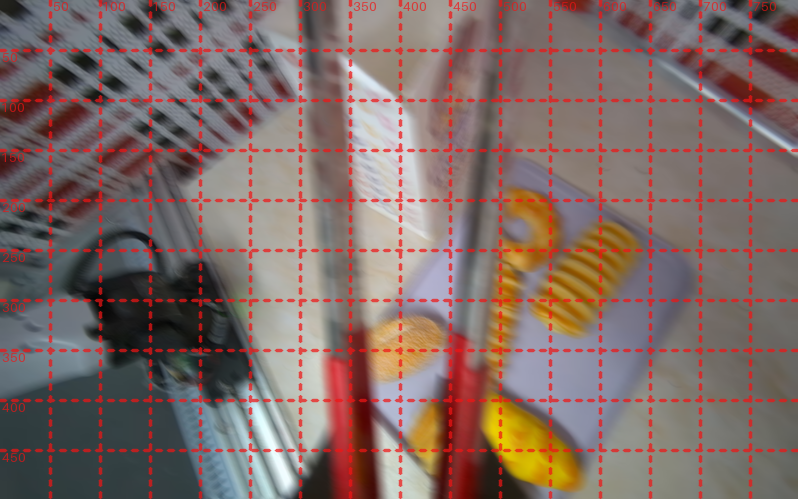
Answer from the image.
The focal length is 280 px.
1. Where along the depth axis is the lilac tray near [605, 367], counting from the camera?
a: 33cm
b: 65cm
a
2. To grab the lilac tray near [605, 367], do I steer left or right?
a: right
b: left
a
